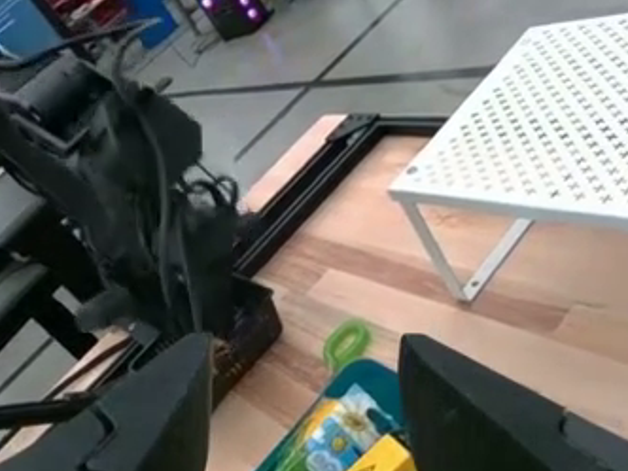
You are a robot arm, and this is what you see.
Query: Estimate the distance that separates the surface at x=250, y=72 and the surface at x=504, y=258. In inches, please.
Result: 163.5
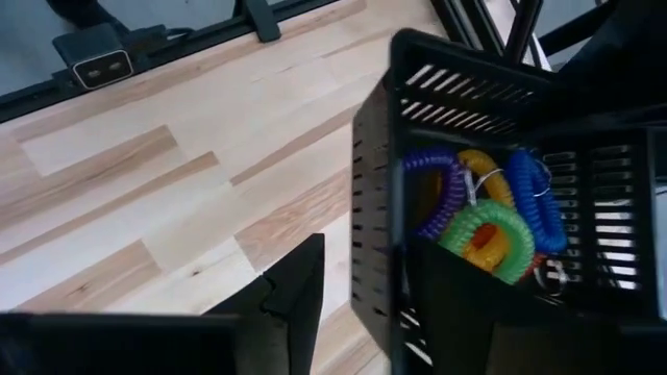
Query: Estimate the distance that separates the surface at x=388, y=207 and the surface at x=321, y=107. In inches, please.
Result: 12.6
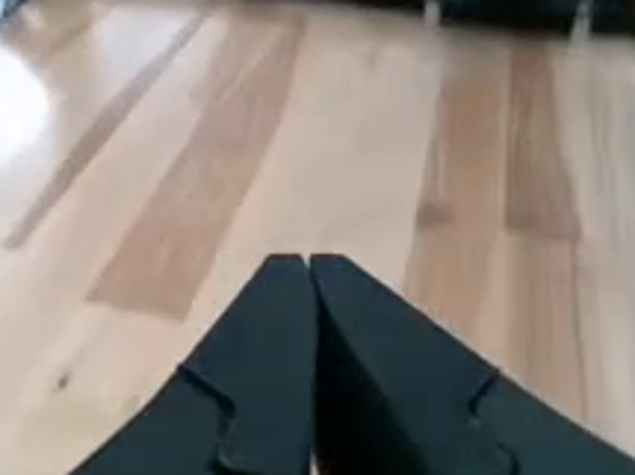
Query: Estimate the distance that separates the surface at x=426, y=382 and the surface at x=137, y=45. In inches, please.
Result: 24.2
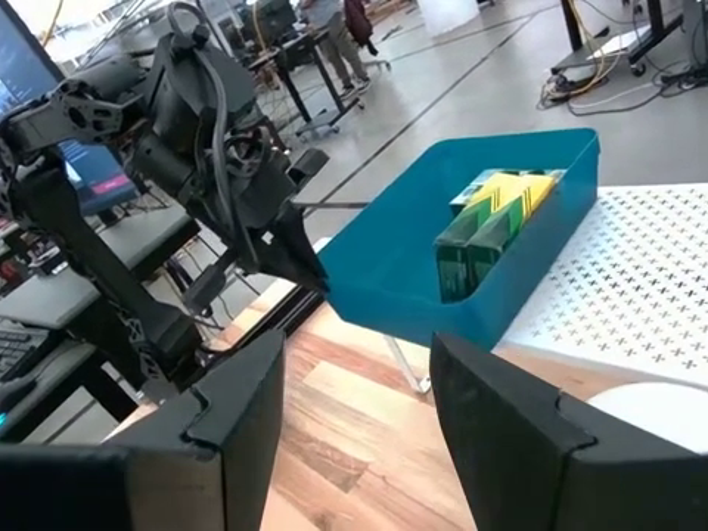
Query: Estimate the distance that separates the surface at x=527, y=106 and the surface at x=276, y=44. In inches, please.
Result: 105.6
